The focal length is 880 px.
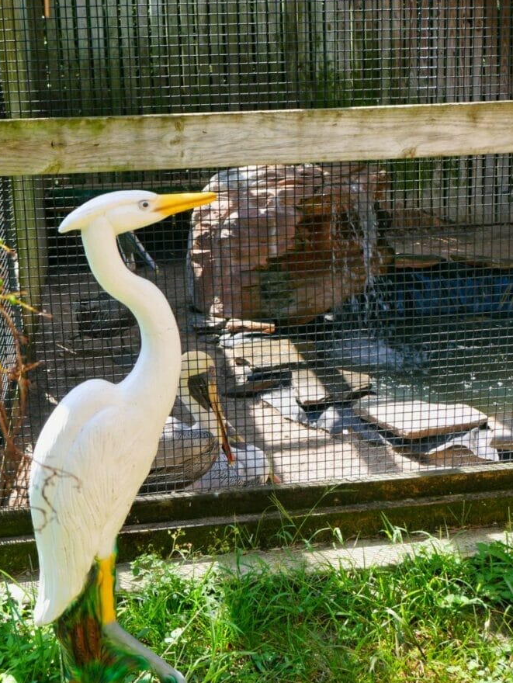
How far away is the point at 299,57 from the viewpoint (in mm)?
6863

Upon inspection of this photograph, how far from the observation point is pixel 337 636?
2.88 metres

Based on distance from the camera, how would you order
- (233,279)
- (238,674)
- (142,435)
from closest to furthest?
(142,435) < (238,674) < (233,279)

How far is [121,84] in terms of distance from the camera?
6761 mm

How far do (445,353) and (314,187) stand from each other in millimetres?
1674

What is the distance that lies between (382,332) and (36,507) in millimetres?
4904

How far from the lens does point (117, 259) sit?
85.4 inches

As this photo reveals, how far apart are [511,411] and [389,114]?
7.60 feet

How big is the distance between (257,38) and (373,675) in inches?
151

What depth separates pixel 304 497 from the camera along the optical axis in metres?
3.65

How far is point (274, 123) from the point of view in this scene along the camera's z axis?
3.08 m

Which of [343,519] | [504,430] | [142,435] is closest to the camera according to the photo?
[142,435]

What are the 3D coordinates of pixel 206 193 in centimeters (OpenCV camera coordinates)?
(-12, -36, 215)

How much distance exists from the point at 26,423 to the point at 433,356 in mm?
2929

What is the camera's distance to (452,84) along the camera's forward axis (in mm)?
7403

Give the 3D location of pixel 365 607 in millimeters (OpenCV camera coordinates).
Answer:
(376, 914, 3028)

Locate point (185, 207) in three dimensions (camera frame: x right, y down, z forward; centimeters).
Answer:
(-18, -33, 219)

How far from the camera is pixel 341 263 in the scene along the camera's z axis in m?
6.31

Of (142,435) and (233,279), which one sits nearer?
(142,435)

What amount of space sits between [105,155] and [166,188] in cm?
368

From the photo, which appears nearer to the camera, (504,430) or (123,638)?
(123,638)

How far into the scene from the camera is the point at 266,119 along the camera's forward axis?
307 centimetres
